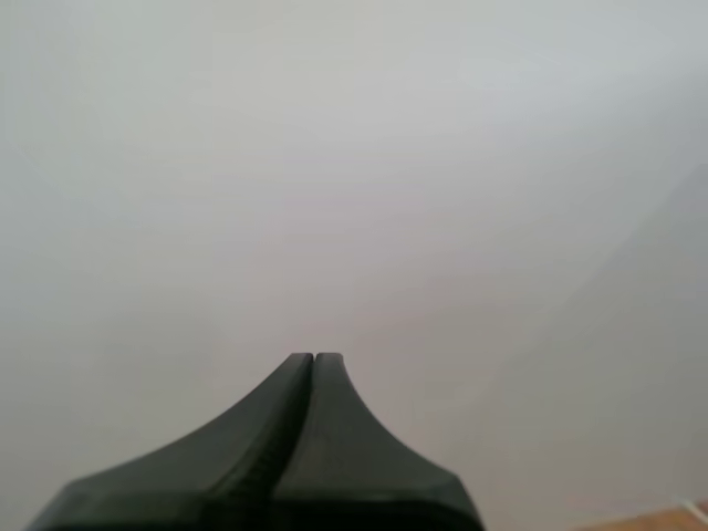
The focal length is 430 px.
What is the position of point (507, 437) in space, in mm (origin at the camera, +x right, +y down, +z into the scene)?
(179, 213, 525)

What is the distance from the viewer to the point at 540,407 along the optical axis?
0.52 metres

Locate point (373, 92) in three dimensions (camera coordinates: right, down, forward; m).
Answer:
(0.011, -0.169, 0.421)

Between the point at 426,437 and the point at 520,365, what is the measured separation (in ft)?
0.46

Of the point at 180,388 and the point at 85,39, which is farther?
the point at 180,388

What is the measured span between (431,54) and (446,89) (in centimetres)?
3.5

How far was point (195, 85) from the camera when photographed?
397mm

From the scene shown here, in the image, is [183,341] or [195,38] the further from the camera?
[183,341]

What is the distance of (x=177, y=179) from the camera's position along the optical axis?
0.41 metres

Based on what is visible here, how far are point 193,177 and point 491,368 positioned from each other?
0.39 m

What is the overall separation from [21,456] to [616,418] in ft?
2.29

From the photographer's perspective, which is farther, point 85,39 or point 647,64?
point 647,64

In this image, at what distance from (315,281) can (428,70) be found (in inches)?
9.51

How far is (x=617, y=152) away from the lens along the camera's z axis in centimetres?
47.4

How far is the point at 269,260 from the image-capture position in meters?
0.44

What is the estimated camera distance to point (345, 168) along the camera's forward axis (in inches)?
17.08

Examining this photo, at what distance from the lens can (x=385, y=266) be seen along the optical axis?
1.513 ft

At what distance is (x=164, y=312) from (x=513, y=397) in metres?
0.41

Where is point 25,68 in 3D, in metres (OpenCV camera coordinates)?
(-0.297, -0.174, 0.378)

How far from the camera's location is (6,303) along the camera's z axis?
1.389 feet

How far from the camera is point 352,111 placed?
0.42 m
